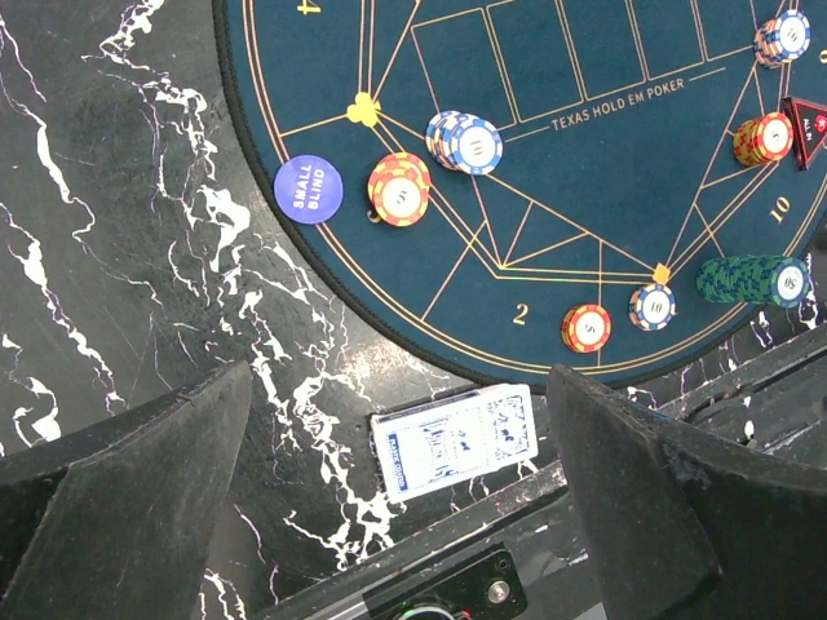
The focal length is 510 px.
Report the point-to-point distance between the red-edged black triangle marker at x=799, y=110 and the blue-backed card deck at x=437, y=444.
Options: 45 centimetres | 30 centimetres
45 centimetres
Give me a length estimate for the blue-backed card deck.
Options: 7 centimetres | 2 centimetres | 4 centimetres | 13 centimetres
13 centimetres
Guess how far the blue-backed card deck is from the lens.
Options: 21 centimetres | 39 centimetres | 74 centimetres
39 centimetres
